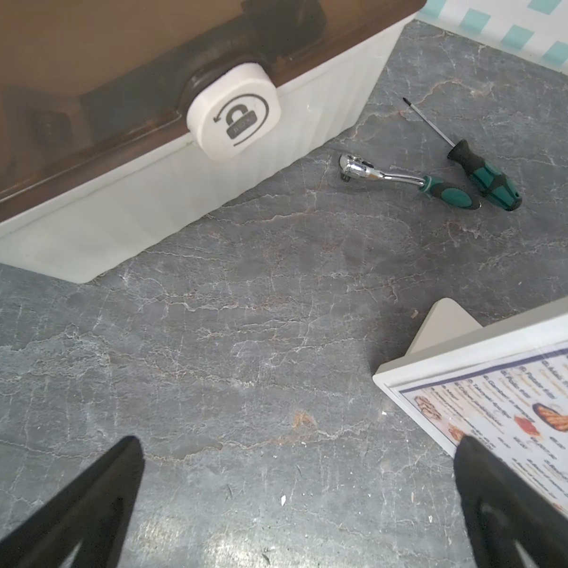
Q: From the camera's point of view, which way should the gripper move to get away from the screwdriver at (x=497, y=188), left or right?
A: Left
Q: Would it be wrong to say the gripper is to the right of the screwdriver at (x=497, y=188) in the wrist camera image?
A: Yes
